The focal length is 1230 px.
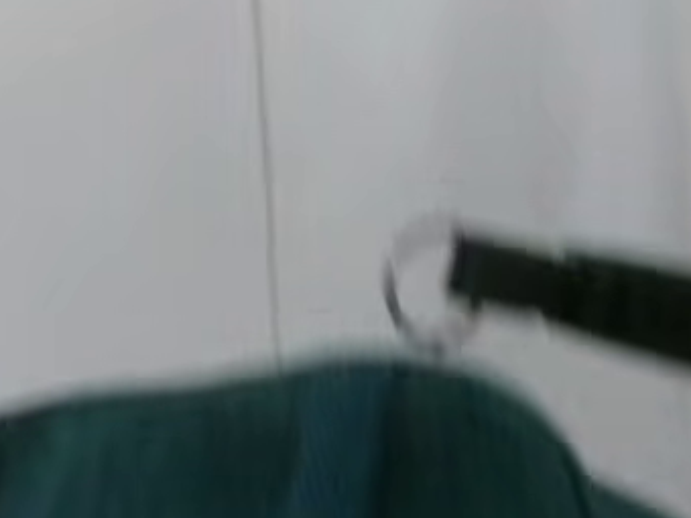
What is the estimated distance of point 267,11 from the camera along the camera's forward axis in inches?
28.84

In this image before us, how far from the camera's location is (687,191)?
1.294m

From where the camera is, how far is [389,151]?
2.717 feet

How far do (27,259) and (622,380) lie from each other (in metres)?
0.681

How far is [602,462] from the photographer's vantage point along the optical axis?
106.1cm

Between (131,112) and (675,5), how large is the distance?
835 mm

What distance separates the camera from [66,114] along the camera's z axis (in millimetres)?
595

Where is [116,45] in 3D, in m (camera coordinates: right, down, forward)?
(-0.116, -0.108, 0.628)

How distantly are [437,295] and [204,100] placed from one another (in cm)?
25.9

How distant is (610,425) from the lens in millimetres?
1084

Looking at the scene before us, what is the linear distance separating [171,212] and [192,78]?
7.8 centimetres

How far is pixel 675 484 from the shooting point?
1193mm

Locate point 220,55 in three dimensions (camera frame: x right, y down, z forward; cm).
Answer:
(-7.0, -11.4, 69.3)

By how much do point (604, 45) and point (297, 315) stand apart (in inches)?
21.17

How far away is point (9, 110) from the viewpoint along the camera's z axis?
1.859ft

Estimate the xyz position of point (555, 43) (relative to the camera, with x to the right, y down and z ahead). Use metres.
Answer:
(0.178, -0.182, 1.058)

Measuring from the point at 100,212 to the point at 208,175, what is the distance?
85mm

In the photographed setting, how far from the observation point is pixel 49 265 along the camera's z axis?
578mm
